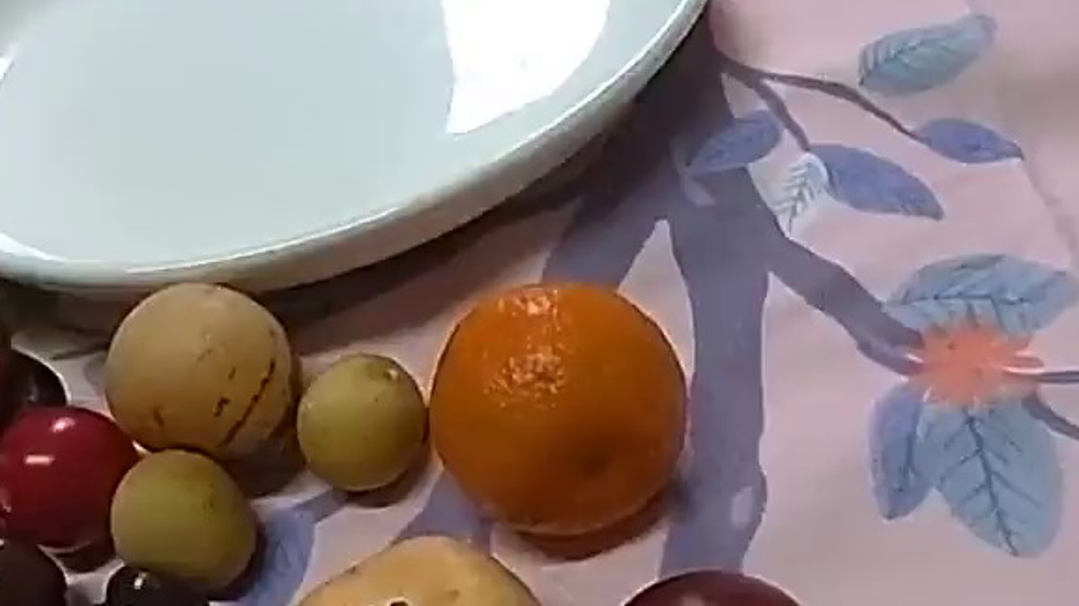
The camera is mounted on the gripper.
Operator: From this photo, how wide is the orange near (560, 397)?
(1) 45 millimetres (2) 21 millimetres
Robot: 1
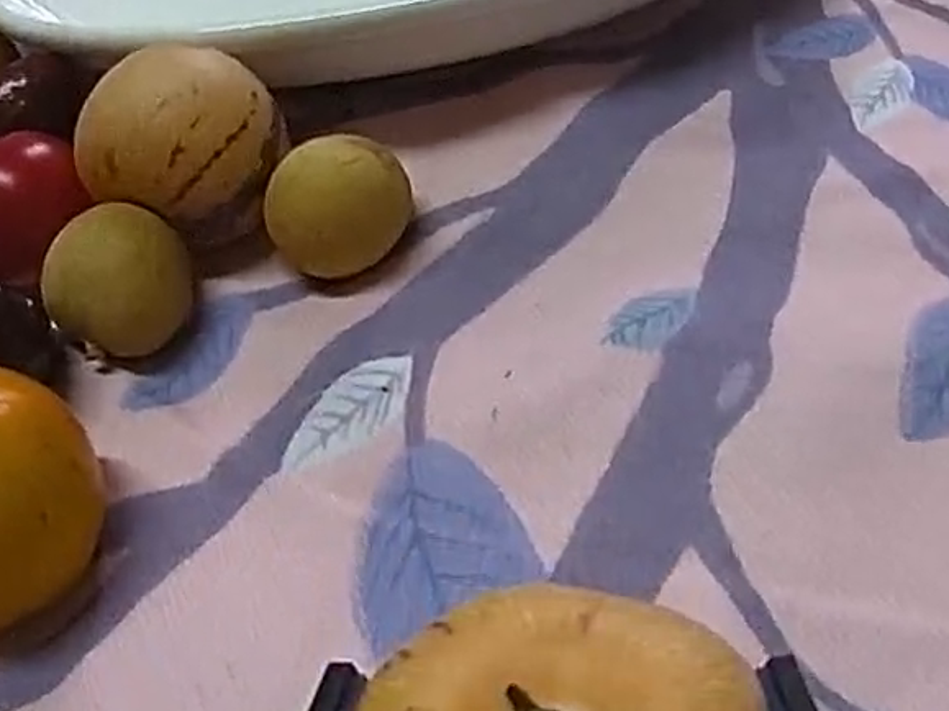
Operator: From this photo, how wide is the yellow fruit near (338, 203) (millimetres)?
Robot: 26 millimetres
